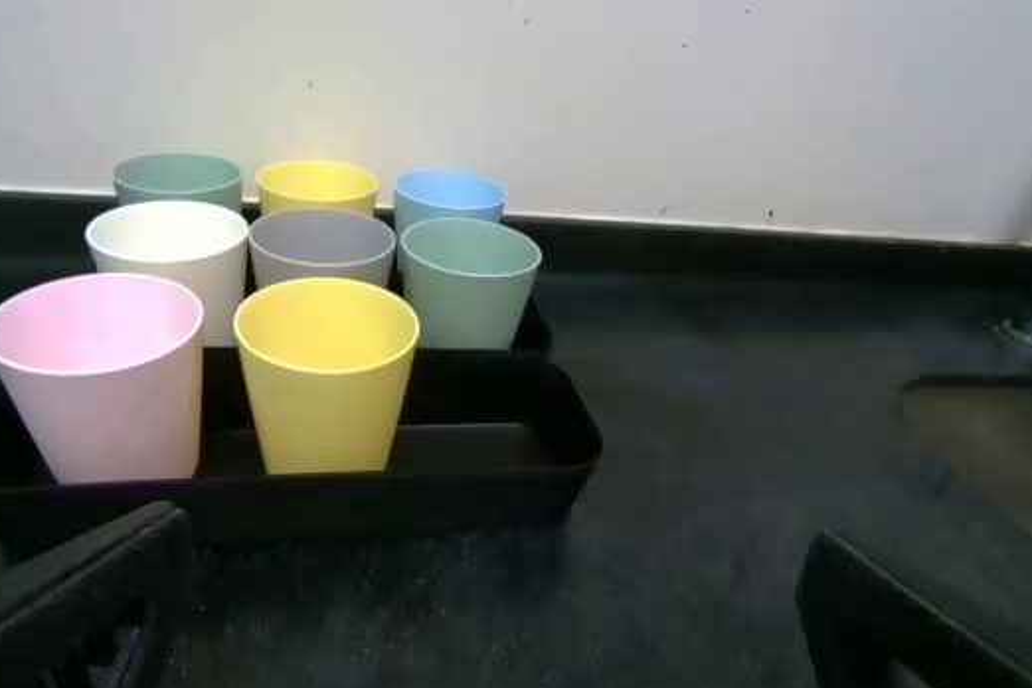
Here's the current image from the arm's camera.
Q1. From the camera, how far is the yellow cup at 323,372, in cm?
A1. around 23 cm

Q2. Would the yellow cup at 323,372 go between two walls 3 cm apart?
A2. no

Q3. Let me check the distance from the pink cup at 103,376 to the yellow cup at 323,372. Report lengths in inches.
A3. around 3 in

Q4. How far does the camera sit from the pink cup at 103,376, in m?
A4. around 0.22 m

